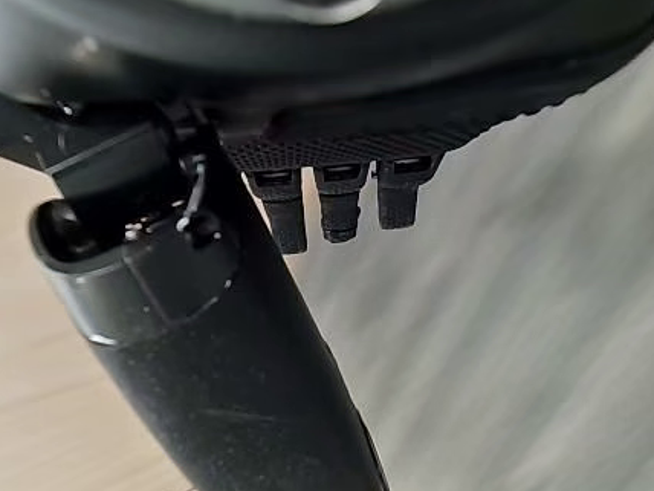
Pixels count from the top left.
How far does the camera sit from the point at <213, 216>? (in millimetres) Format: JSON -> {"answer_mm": 61}
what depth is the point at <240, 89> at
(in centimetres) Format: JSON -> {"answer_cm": 5.9}
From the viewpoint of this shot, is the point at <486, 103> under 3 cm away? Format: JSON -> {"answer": false}
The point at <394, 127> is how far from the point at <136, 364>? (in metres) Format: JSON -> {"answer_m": 0.051}
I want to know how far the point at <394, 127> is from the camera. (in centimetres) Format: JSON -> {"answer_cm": 7.4}
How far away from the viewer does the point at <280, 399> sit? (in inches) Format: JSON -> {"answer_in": 2.6}
